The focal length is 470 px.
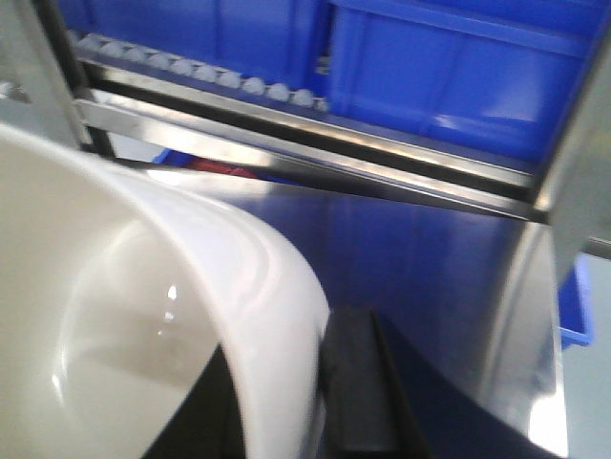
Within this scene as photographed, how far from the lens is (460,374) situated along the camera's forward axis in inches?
15.25

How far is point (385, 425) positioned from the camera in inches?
3.13

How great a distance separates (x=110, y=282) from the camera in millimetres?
168

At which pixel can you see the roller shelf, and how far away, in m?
(192, 69), 0.668 m

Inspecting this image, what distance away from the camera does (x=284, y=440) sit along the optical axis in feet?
0.27

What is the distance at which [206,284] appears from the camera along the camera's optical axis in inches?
3.25

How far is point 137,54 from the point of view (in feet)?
2.22

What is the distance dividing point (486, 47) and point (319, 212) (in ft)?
0.81

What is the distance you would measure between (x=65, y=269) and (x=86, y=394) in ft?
0.15

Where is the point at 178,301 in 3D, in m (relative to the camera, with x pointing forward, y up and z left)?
(0.167, -0.032, 0.045)

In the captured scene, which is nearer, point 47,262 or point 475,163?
point 47,262

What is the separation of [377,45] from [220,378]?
0.49 meters

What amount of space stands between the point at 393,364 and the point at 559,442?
0.34 m

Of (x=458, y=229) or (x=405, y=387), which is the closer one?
(x=405, y=387)

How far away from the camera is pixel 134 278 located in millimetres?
168

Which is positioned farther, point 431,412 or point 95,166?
point 95,166

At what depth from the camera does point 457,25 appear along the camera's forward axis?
18.59 inches

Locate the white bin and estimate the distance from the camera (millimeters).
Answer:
(114, 288), 168 millimeters

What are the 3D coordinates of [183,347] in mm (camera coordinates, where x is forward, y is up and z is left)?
(165, -47, 42)
